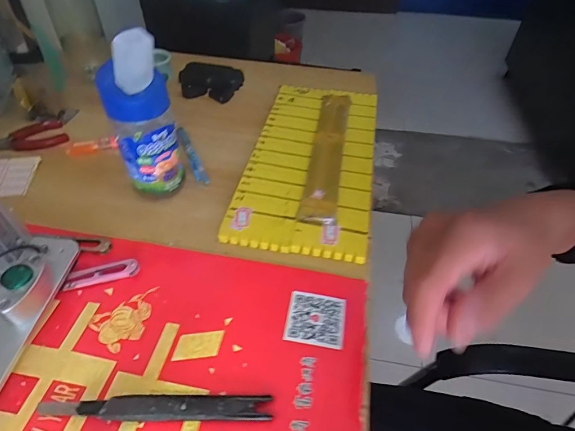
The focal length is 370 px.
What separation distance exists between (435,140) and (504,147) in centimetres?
30.4

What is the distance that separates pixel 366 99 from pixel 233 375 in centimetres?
46.0

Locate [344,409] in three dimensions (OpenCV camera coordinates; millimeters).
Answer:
(45, 152, 290)

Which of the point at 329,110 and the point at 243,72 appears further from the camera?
the point at 243,72

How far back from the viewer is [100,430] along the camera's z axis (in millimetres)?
277

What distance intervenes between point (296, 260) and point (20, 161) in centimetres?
39.1

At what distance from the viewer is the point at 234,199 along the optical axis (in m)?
0.44

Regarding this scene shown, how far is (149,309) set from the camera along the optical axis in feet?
1.14

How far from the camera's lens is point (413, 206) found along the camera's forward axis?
1.35m

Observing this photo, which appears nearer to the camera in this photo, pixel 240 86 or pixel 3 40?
pixel 3 40

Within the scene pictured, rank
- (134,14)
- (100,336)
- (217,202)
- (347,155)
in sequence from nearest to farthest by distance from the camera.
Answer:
(100,336)
(217,202)
(347,155)
(134,14)

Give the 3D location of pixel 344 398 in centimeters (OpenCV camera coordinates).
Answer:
(4.5, 14.6, 29.6)

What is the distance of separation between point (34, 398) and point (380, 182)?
51.73 inches

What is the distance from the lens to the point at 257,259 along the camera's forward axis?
0.39 meters

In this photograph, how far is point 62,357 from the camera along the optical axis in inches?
12.27

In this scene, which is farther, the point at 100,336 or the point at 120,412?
the point at 100,336

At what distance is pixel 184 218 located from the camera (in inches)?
16.95

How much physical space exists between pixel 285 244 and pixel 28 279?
23.3cm

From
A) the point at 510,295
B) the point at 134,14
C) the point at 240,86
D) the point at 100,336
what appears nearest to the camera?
the point at 510,295

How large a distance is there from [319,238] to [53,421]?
0.906 ft

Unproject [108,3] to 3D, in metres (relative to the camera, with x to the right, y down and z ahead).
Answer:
(-0.382, -0.454, 0.793)

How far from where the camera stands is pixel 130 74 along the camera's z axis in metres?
0.34

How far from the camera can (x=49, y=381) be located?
299 mm
